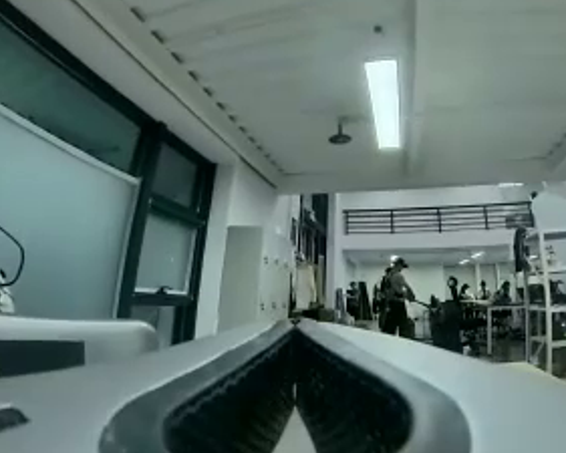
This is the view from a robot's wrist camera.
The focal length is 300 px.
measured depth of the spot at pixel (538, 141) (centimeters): 268
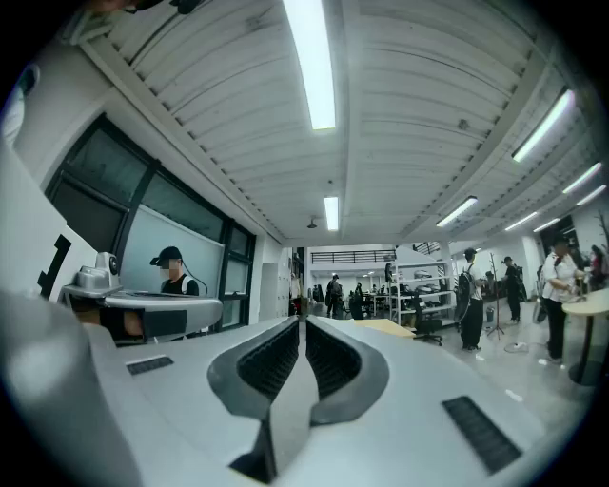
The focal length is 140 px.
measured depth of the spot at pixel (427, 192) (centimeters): 197
